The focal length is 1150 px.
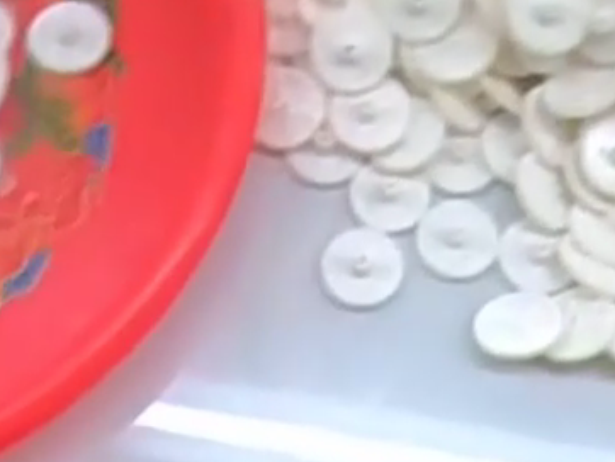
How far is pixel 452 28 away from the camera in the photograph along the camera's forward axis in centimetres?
30.5

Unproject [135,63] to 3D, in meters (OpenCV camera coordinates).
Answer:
(-0.046, -0.044, 0.311)

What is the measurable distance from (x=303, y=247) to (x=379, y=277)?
0.87 inches

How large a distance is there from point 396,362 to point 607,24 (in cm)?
10.1

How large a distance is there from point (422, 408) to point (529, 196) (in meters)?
0.062

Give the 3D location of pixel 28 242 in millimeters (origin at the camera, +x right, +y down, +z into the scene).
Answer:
(-73, 3, 304)

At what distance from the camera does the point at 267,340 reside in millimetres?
297

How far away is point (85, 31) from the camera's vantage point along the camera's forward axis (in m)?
0.322

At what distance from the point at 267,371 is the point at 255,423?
0.014 m

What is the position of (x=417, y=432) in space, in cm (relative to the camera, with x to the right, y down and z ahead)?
(2.8, 5.1, 29.0)

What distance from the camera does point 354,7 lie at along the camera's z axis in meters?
0.307

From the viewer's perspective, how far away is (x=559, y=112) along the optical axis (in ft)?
0.984

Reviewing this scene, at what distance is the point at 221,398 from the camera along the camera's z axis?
0.291 meters

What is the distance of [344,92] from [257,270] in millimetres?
53

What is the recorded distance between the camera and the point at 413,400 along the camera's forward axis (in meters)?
0.293

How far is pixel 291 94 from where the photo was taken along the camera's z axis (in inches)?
12.35

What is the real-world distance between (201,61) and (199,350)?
74 mm

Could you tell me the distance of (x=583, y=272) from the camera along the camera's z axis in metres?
0.292
